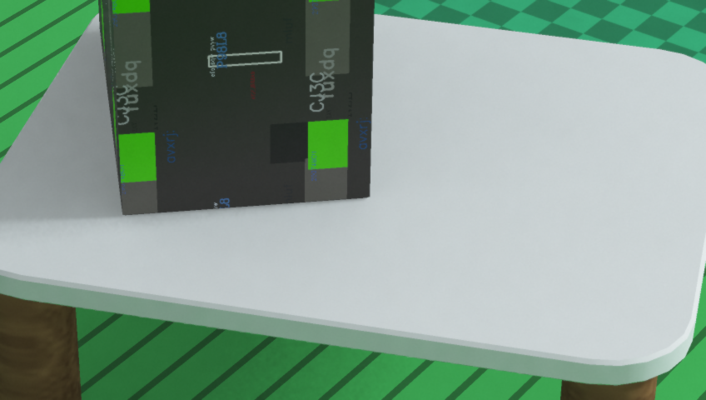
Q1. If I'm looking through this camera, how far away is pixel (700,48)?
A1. About 2691 millimetres

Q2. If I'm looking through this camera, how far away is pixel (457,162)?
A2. About 658 millimetres

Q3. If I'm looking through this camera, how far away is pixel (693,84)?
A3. About 695 millimetres

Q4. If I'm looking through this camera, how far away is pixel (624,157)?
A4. About 661 millimetres

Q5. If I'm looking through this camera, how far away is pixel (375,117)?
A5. About 677 millimetres

